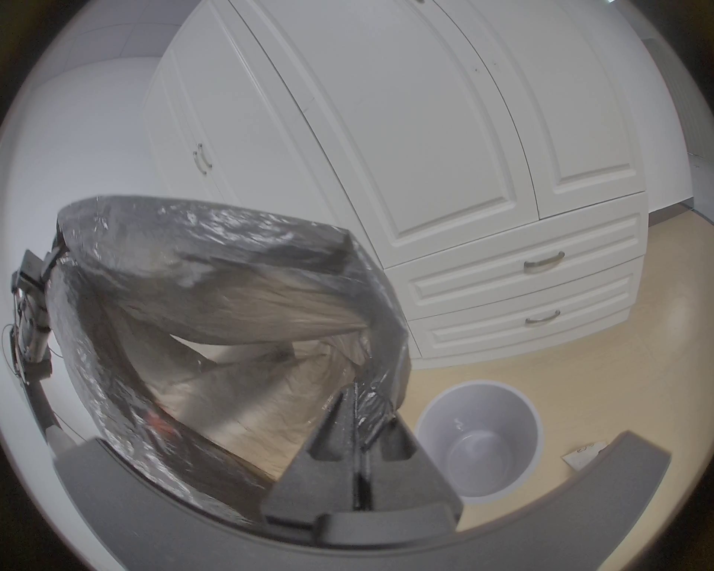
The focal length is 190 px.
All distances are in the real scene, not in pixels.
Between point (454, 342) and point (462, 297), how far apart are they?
173 mm

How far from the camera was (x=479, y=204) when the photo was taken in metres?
0.346

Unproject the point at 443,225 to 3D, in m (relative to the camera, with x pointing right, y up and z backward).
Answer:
(0.196, 0.137, -0.398)

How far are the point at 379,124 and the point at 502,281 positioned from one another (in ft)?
1.507

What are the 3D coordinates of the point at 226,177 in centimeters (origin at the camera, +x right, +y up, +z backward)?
(-42.1, 35.4, -49.7)

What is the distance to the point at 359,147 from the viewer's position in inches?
14.23

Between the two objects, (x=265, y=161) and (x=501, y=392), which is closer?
(x=501, y=392)

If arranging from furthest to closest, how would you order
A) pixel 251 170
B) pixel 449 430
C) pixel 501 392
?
pixel 251 170
pixel 449 430
pixel 501 392

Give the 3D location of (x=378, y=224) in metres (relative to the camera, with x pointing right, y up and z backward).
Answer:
(0.053, 0.150, -0.446)

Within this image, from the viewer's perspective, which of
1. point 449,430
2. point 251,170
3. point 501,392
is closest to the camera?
point 501,392

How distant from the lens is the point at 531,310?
414mm

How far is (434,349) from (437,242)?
1.212ft

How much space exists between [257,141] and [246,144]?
0.042m

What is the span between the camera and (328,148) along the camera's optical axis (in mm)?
380

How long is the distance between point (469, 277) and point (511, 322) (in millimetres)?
208

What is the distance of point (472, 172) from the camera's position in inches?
12.52

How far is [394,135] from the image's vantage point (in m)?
0.328

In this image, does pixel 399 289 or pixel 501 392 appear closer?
pixel 501 392

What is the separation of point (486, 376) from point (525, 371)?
12.9cm

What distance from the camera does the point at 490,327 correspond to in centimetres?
48.8

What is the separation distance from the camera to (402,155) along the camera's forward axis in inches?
13.61

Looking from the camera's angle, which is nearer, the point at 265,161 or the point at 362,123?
the point at 362,123

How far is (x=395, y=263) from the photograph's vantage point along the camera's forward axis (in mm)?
485
